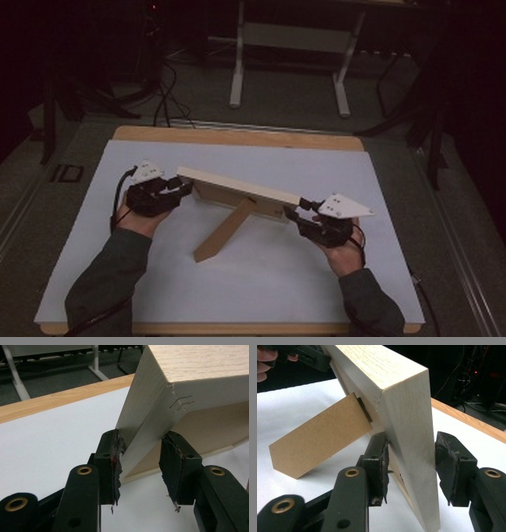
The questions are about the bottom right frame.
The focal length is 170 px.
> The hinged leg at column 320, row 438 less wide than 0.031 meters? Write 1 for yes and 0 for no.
0
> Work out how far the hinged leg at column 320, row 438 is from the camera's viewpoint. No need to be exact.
That's 0.21 meters.
